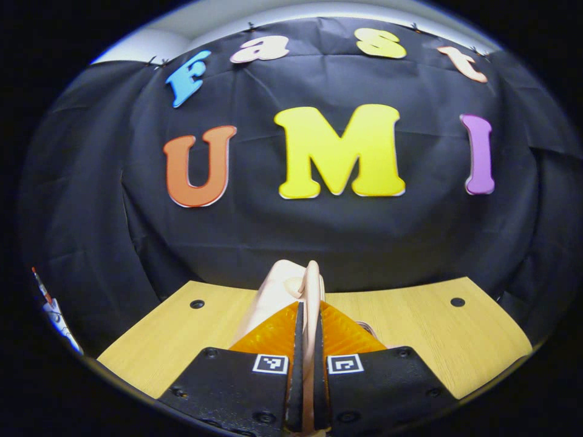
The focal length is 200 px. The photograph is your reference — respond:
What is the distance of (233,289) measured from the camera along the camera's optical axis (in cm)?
60.2

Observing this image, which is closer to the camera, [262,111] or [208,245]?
[262,111]

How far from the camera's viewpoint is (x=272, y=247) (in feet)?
1.798

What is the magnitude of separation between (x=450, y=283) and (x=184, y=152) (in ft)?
3.382

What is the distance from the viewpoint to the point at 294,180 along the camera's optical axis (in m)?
0.484

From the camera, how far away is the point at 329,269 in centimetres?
52.9

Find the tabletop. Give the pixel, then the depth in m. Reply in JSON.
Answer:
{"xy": [442, 328], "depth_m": 0.287}

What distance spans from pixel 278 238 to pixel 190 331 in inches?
15.54

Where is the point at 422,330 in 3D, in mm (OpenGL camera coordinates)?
(308, -312, -308)

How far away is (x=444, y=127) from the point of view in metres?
0.354

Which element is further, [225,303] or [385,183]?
[225,303]

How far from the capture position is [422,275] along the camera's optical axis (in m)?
0.475

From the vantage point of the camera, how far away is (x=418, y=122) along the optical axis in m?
0.373

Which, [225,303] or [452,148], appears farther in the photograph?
[225,303]

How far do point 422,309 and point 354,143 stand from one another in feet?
1.773

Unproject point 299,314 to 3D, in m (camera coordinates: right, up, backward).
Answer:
(0.003, -0.073, -0.114)

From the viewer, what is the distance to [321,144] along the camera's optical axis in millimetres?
443

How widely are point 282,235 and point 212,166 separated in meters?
0.319
